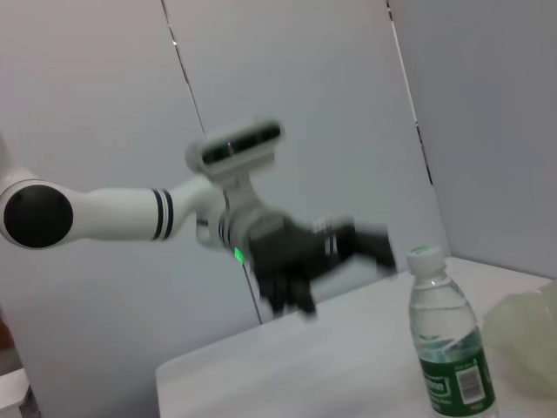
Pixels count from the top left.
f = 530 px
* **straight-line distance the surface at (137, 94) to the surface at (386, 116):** 45.8 centimeters
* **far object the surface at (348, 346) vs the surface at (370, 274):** The surface at (370, 274)
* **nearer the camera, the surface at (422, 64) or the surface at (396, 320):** The surface at (396, 320)
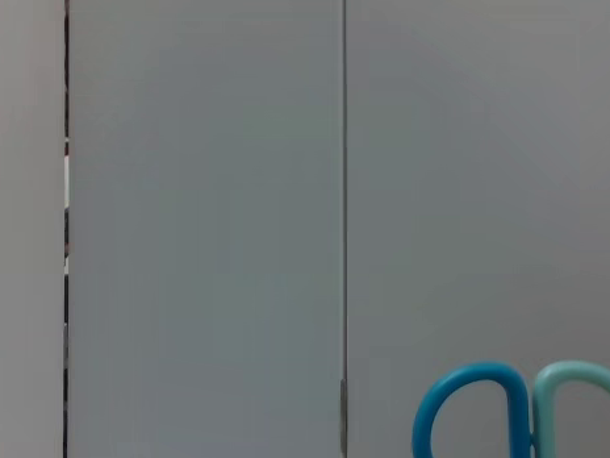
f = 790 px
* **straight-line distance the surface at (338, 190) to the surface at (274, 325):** 11.3 centimeters
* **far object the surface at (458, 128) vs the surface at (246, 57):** The surface at (246, 57)
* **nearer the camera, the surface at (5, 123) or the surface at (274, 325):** The surface at (274, 325)
